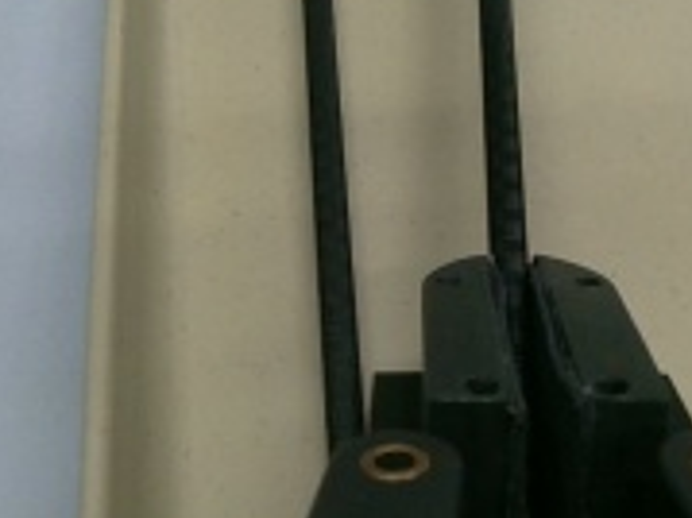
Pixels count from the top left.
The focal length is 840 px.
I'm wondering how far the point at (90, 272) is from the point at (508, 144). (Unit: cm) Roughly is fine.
Approximately 7 centimetres
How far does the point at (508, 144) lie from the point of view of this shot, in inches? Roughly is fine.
Approximately 5 inches
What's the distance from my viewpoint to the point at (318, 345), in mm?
Approximately 121 millimetres
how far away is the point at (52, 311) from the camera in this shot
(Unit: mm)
Approximately 124 millimetres
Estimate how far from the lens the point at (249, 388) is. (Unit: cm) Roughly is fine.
Approximately 12 centimetres
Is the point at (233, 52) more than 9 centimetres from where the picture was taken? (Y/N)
Y
